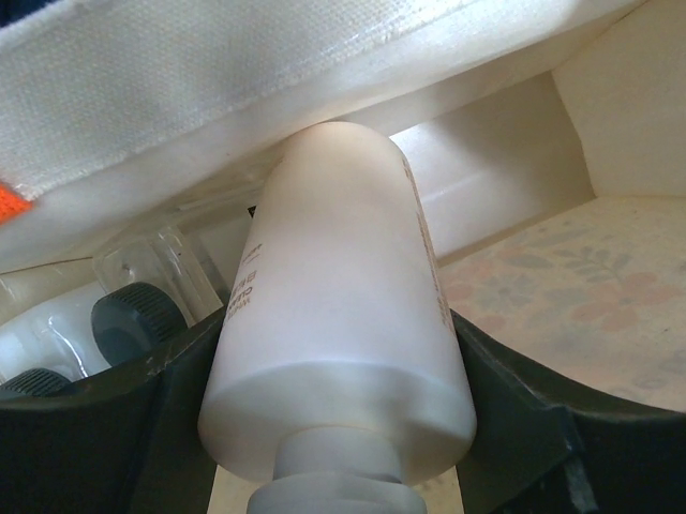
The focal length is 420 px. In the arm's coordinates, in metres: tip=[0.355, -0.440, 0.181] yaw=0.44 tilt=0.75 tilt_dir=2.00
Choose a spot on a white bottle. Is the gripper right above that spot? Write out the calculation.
White bottle: at (339, 401)
Going straight down, the gripper lands at: (335, 314)
Gap right in the picture ≈ 0.001 m
Gap up in the picture ≈ 0.000 m
Picture right, in the arm's axes = (cos(yaw), sin(yaw)) = (cos(0.44), sin(0.44)) = (0.905, 0.426)
Picture up, in the arm's axes = (-sin(yaw), cos(yaw)) = (-0.426, 0.905)
Move = gap right × picture right + gap up × picture up = 0.001 × (0.905, 0.426) + 0.000 × (-0.426, 0.905) = (0.001, 0.000) m
New position = tip + move = (0.355, -0.440) + (0.001, 0.000) = (0.356, -0.440) m
Distance to move = √(0.001² + 0.000²) = 0.001 m
Lined up (within 0.02 m)? 0.001 < 0.02, so yes
